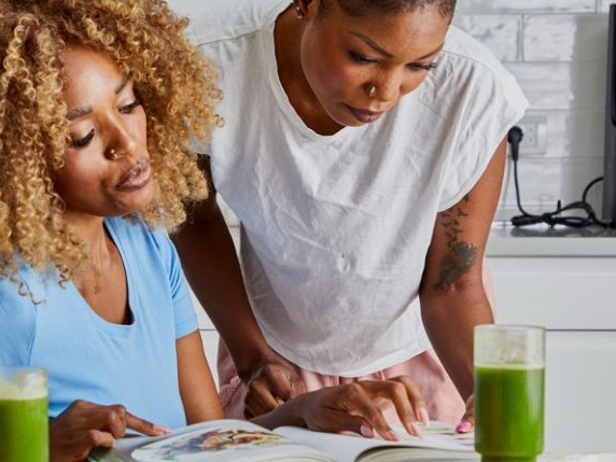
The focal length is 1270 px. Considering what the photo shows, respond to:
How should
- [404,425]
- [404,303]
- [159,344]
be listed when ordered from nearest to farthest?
[404,425] < [159,344] < [404,303]

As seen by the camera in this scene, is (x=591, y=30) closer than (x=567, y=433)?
No

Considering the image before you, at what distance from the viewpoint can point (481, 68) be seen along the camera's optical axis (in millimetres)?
1775

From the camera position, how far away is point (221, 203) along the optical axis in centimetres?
303

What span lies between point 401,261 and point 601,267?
0.97 meters

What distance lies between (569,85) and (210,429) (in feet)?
7.10

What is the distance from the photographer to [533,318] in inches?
104

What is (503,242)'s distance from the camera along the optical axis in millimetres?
2672

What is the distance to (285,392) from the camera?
175 cm

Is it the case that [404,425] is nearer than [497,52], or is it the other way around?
[404,425]

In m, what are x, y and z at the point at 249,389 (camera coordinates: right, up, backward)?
(-0.08, -0.22, -1.78)

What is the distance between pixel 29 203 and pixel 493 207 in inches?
28.9

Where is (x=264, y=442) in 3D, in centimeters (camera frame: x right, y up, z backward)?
(-4, -20, -120)

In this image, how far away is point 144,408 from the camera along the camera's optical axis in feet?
5.02

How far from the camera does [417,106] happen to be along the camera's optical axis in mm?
1779

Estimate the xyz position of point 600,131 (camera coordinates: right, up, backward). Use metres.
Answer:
(0.74, 0.25, -3.22)

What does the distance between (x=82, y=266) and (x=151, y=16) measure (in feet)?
1.10

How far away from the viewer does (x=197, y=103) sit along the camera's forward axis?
5.38 feet

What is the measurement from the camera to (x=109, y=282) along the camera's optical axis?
157 cm

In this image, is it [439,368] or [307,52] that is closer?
[307,52]

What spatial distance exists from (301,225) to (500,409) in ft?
2.57

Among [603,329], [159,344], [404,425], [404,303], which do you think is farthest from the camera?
[603,329]

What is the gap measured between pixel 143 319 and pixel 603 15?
6.60ft
